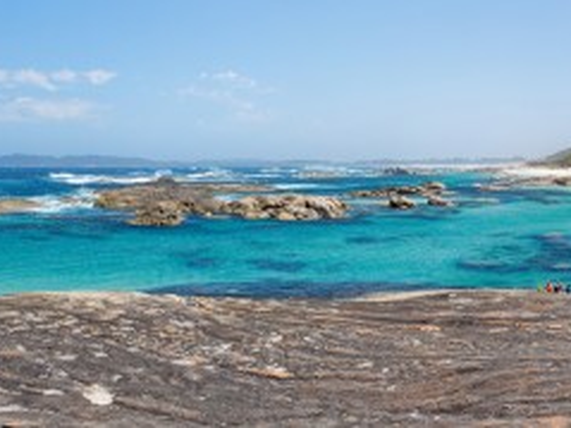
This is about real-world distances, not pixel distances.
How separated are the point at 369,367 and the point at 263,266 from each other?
4267cm

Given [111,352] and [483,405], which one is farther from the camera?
[111,352]

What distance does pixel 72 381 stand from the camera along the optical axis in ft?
35.0

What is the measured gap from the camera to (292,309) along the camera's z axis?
15.6m

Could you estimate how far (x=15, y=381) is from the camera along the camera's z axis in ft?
34.4

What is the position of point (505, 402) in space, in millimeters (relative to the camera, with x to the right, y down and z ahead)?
(1973, 1683, 9964)

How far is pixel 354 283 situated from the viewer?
4726cm

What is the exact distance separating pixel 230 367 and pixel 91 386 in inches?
68.6

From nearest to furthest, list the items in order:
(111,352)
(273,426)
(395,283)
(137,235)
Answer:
(273,426), (111,352), (395,283), (137,235)

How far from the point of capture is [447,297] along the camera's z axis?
1820cm

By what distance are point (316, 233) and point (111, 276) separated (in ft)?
80.0

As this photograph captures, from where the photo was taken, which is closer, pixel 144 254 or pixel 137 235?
pixel 144 254

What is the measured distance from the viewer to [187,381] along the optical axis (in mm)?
11160

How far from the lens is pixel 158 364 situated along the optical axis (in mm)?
11603

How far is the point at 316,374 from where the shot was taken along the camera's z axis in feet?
38.5

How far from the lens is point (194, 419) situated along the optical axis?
9.83 m

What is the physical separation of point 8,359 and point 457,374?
4391mm

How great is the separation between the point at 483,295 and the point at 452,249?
44.7 m

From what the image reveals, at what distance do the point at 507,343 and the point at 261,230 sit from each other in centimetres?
6239

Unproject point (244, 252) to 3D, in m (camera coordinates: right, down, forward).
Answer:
(-2.04, 2.06, 61.75)

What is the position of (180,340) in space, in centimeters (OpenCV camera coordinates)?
(-112, 139, 1262)

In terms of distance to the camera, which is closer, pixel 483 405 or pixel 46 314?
pixel 483 405

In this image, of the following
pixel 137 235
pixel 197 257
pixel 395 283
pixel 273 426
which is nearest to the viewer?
pixel 273 426
